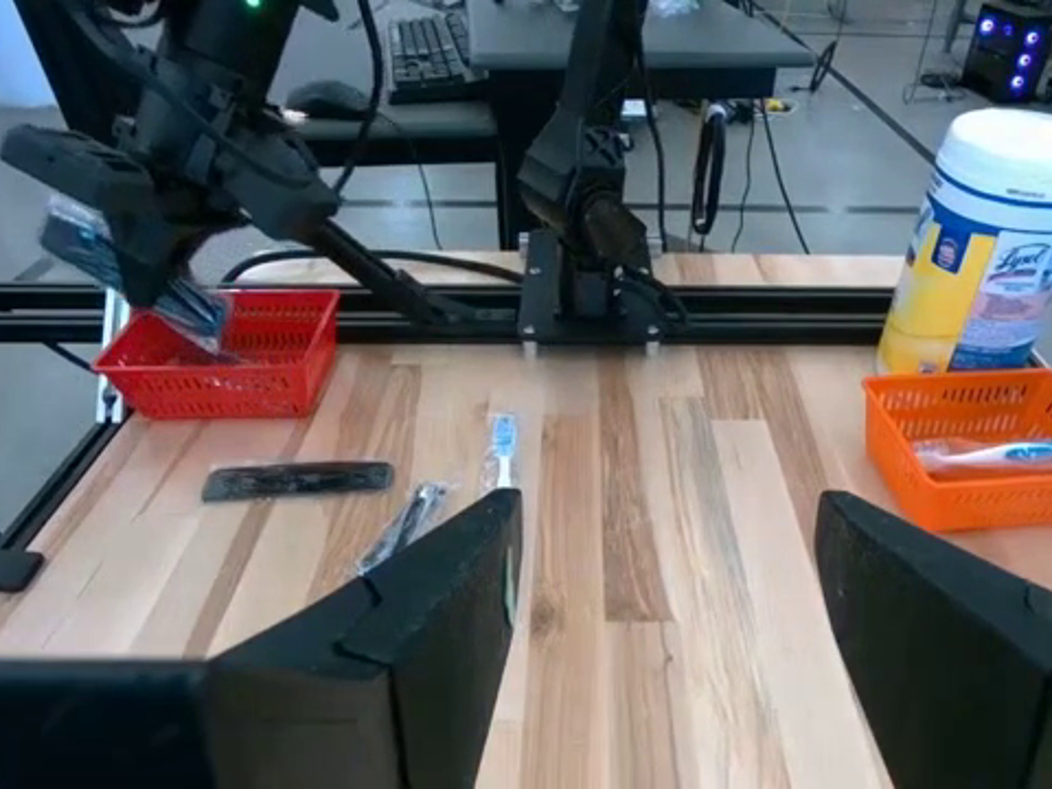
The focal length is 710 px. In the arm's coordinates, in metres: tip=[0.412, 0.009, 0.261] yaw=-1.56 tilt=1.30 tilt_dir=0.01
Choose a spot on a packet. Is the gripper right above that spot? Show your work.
Packet: at (77, 233)
Going straight down, the gripper lands: below the picture
Offset right in the picture ≈ -0.312 m
Offset up in the picture ≈ 0.304 m
Picture right, in the arm's axes = (cos(yaw), sin(yaw)) = (cos(-1.56), sin(-1.56)) = (0.011, -1.000)
Picture up, in the arm's axes = (-sin(yaw), cos(yaw)) = (1.000, 0.011)
Move = offset right · picture right + offset up · picture up = -0.312 · (0.011, -1.000) + 0.304 · (1.000, 0.011) = (0.301, 0.315) m
New position = tip + move = (0.412, 0.009) + (0.301, 0.315) = (0.713, 0.324) m
Length of the move = √(0.301² + 0.315²) = 0.436 m
Lined up (within 0.02 m)? 0.436 ≥ 0.02, so no
